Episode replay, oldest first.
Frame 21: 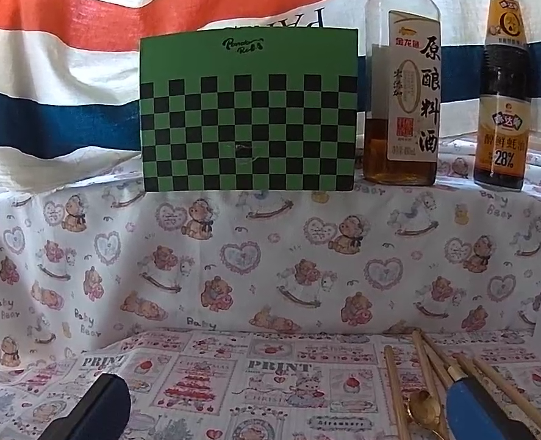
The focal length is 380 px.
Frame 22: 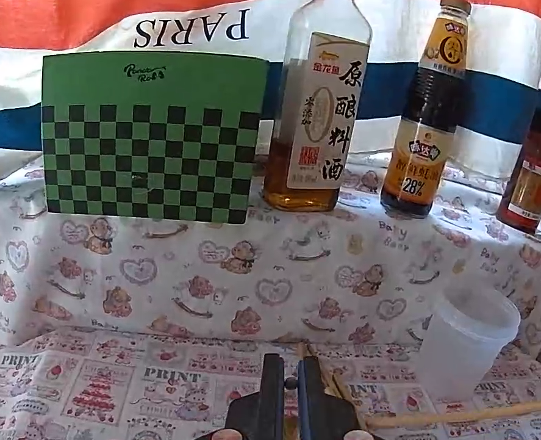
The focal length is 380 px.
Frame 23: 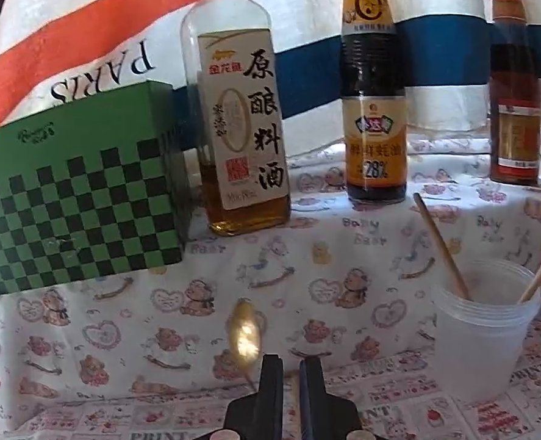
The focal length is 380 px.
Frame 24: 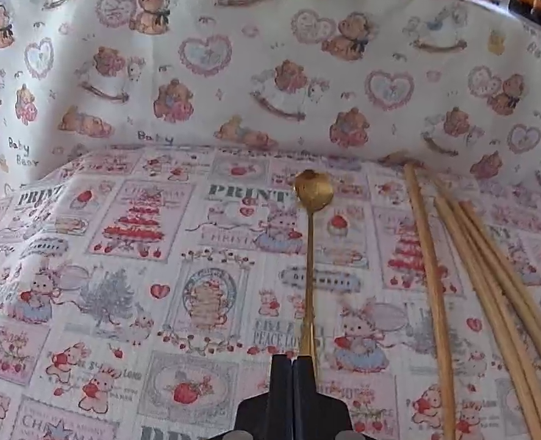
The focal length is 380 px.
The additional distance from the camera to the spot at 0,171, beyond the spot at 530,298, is one hundred six millimetres.
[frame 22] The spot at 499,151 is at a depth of three hundred thirty-one millimetres.
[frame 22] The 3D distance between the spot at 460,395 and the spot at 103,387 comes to three hundred fifty-nine millimetres.
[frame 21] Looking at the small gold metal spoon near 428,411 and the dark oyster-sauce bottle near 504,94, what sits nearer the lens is the small gold metal spoon.
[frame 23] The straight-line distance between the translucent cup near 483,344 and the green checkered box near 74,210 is three hundred twenty-two millimetres.
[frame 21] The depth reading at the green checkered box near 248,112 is two hundred eighty-four millimetres.
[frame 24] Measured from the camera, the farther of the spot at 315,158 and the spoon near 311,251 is the spot at 315,158.
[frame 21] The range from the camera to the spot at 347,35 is two hundred sixty-two millimetres.
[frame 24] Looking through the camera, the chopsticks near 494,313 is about one hundred eighty-seven millimetres away.
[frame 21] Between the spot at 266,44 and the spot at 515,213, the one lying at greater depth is the spot at 515,213.
